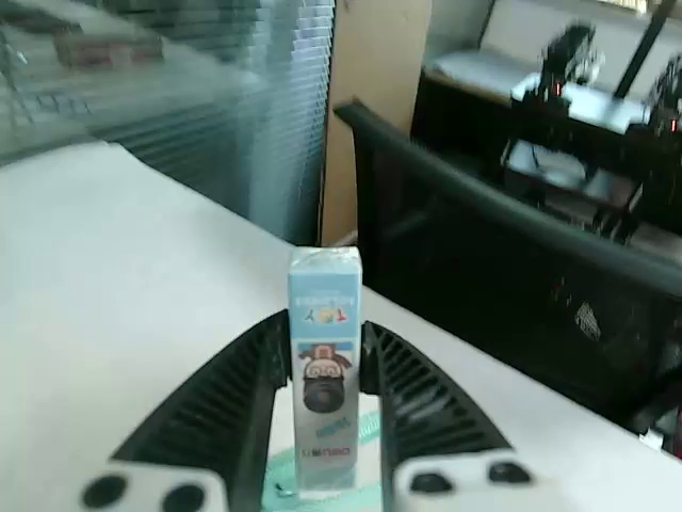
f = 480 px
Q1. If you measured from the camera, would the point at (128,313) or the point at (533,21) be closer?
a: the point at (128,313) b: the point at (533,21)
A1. a

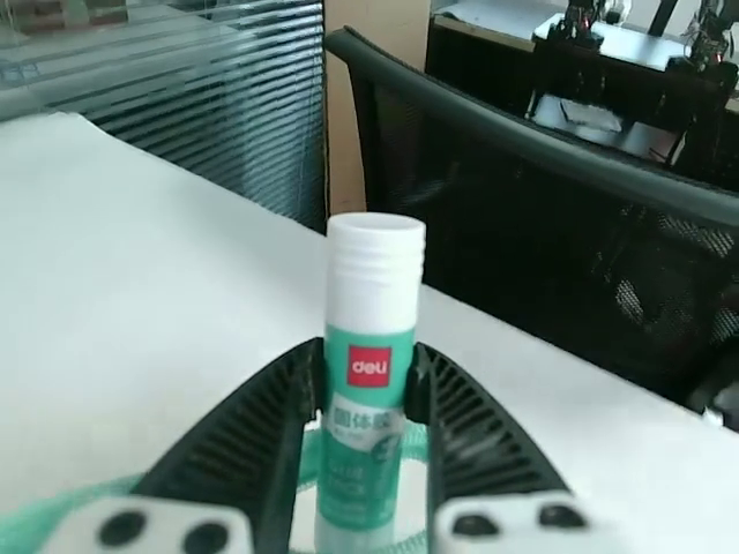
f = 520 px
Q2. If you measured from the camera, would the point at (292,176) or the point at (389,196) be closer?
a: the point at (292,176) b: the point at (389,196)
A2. b

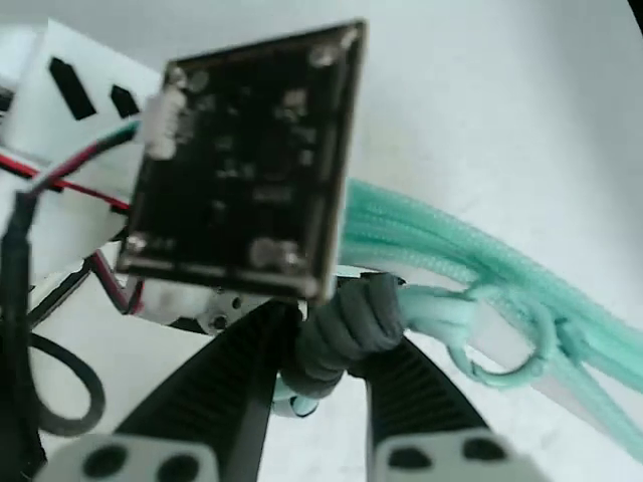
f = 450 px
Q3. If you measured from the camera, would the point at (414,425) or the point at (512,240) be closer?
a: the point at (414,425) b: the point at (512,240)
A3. a

